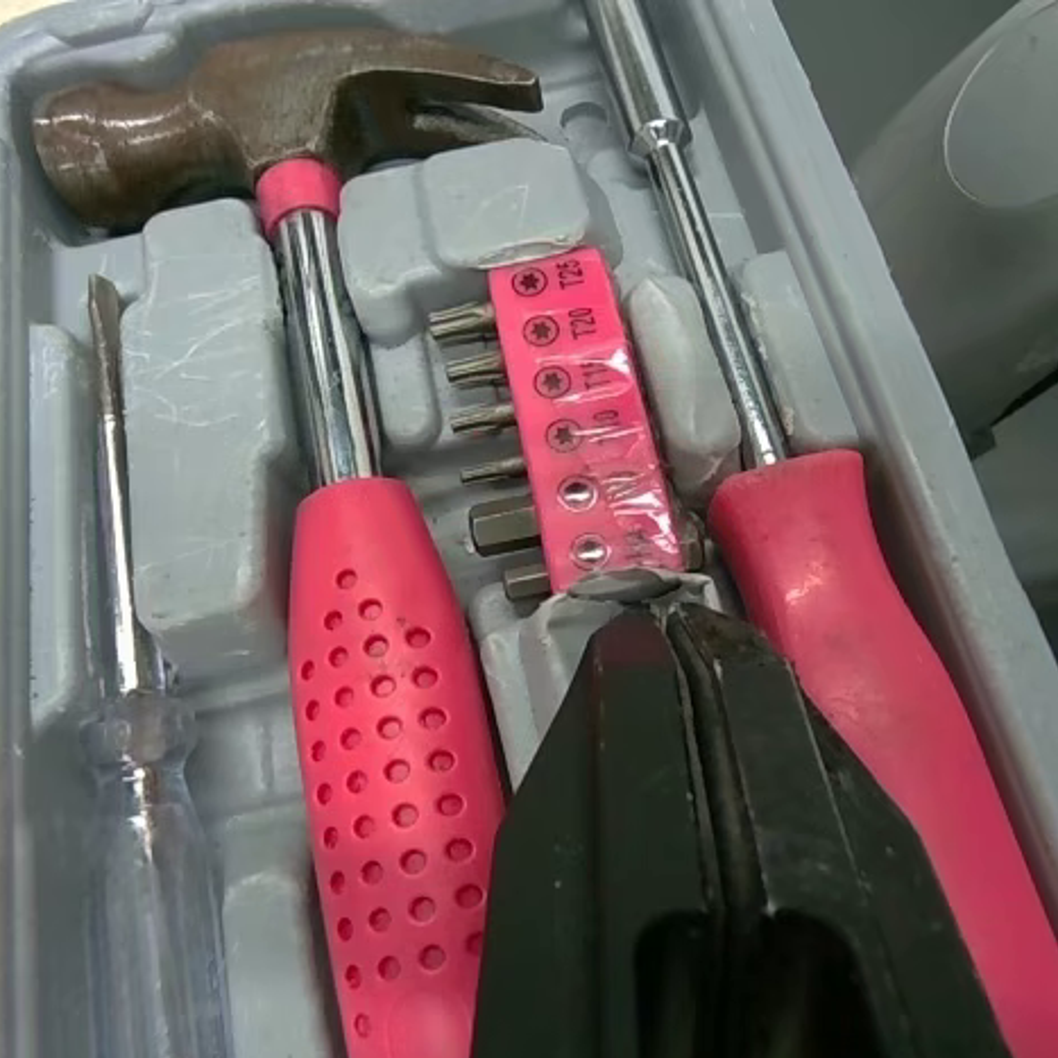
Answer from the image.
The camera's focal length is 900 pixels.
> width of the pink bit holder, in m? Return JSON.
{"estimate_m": 0.015}
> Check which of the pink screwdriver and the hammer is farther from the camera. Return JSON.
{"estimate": "hammer"}
